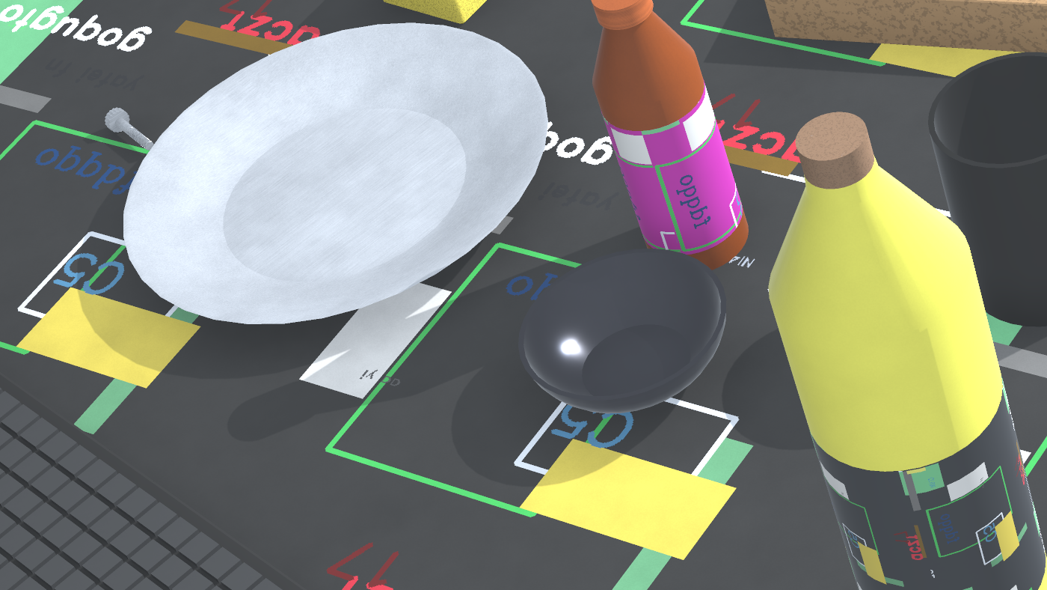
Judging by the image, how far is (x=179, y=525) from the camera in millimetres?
1753

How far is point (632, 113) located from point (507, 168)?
0.572 ft

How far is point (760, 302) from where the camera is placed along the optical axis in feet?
5.84

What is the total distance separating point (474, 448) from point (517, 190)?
178 mm

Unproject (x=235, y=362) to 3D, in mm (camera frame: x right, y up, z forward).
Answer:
(-161, -37, 1863)

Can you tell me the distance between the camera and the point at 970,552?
1.49 m

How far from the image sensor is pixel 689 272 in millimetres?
1771

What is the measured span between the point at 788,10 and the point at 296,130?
0.30 m

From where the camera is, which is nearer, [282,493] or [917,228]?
[917,228]

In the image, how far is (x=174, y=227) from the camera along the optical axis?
194.4 cm

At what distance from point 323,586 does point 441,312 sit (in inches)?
7.86

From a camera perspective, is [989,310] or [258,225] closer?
[989,310]

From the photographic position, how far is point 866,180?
4.526ft

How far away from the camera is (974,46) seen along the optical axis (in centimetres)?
188.3

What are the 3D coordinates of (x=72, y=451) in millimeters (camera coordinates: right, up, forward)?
(-246, -85, 1819)

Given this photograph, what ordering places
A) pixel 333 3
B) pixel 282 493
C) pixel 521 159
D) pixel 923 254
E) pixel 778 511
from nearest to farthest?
1. pixel 923 254
2. pixel 778 511
3. pixel 282 493
4. pixel 521 159
5. pixel 333 3

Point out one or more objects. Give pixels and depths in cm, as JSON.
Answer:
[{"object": "bowl", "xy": [624, 330], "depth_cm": 178.9}]

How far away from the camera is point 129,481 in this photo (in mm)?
1788
